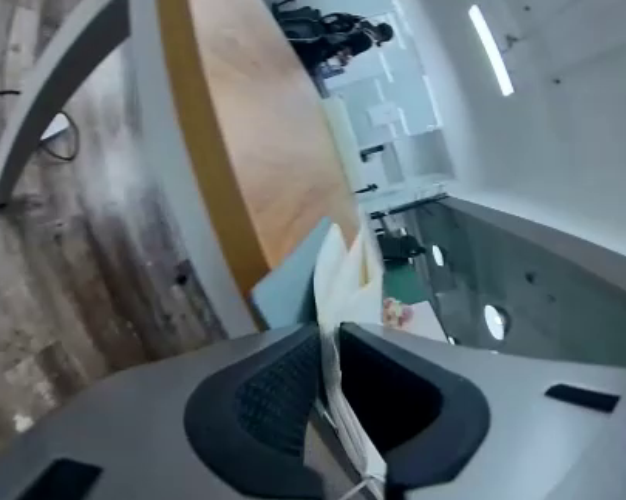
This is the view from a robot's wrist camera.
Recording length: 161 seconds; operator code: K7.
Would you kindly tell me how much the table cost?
Sorry, I can't tell from the photo.

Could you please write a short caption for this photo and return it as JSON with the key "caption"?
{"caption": "A gripper with black fingers holds something thin and white beside a wooden tabletop in an indoor room."}

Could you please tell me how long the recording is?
The recording is 161 seconds long.

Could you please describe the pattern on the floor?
The floor has a wood-grain pattern in mottled grey and brown tones.

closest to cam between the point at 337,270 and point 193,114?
point 193,114

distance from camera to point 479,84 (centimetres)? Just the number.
239.7

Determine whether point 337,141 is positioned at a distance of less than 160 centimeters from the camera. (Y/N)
Y.

